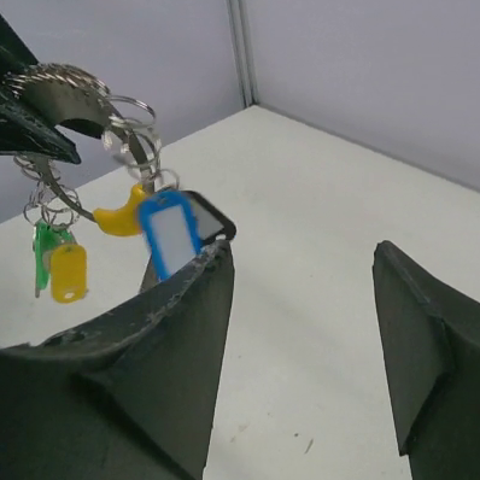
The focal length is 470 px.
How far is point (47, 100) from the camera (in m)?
0.22
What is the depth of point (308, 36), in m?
0.89
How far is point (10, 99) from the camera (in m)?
0.22
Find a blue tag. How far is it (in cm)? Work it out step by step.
Pixel: (165, 215)
Opposite edges: (146, 240), (196, 224)
Span in pixels = √((196 - 146)² + (240 - 224)²) = 52 px
True span ≈ 2.2 cm
Depth = focal length × true span / span in pixels = 470 × 2.2 / 52 = 19.9 cm
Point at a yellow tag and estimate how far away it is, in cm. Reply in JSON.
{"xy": [69, 257], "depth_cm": 29.6}
